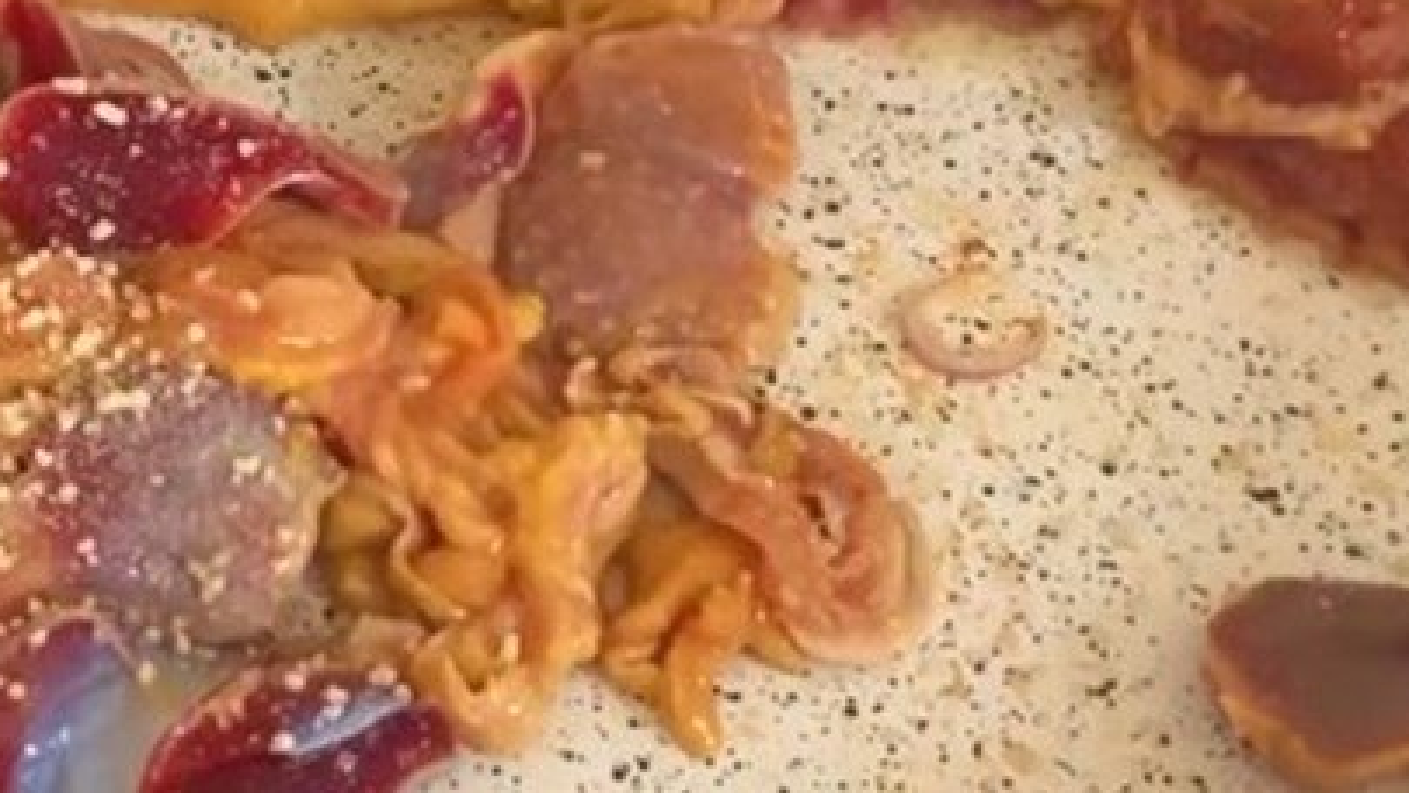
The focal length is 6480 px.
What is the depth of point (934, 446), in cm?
59.4
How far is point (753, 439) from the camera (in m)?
0.582
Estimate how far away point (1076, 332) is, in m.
0.602
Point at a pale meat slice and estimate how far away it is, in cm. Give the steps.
Location: (659, 196)
Endpoints: (648, 353), (666, 26)
Apparent size = sqrt((666 - 648)**2 + (353 - 26)**2) = 327 px
Physical size ~ 3.0 cm
Depth = focal length * physical size / apparent size = 6480 * 3.0 / 327 = 59.4 cm
